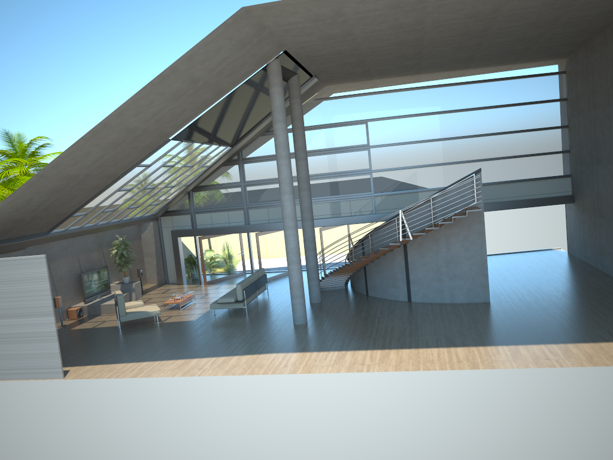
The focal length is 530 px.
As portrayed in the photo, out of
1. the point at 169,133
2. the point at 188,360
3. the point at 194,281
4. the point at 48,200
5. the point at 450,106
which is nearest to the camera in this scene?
the point at 188,360

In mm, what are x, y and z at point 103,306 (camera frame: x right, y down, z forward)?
(-6769, 2570, 17735)

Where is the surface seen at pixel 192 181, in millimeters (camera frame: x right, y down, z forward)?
(-4351, -1839, 20254)

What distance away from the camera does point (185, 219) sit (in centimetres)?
2181

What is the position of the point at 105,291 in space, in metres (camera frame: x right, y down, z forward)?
(-7.27, 2.24, 19.22)

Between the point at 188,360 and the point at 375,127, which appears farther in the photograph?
the point at 375,127

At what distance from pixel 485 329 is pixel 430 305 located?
8.92 feet

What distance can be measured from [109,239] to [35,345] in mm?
9116

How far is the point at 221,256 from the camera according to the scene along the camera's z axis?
21977 mm

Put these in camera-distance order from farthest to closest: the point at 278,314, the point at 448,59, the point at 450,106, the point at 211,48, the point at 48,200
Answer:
the point at 450,106, the point at 448,59, the point at 278,314, the point at 48,200, the point at 211,48

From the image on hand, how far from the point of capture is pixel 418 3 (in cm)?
1082

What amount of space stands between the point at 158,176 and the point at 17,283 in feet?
20.3

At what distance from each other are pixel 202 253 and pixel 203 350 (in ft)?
29.0

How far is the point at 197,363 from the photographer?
11.8m

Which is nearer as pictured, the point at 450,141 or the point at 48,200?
the point at 48,200

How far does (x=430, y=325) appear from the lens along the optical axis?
12.9m

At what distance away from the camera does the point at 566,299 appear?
1391 cm

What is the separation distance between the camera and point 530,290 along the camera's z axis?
15216mm

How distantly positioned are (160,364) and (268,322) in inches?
138

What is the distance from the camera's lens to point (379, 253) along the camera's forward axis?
14358 millimetres

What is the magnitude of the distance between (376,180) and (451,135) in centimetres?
313

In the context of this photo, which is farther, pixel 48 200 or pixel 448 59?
pixel 448 59

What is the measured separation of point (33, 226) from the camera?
1416cm
